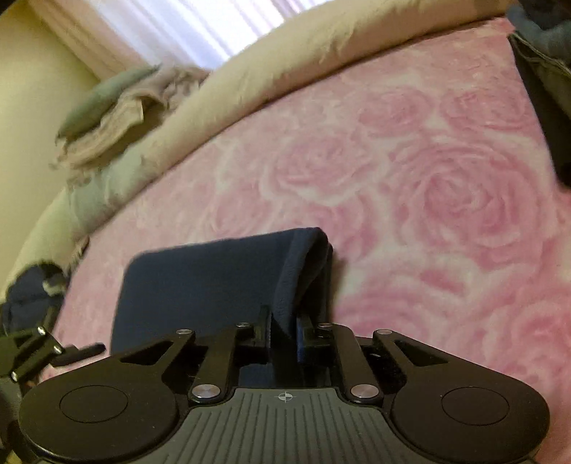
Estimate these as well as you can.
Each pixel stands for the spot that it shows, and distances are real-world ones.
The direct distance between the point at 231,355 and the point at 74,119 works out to 1242 millimetres.
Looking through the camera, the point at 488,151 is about 174 millimetres away.
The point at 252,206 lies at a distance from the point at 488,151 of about 256 millimetres.
